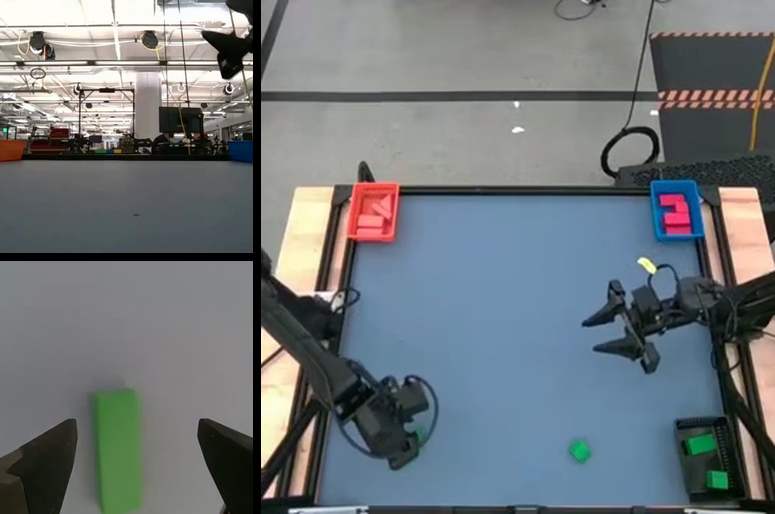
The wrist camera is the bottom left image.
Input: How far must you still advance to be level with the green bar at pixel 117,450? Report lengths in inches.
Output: That'd be 1.0 inches.
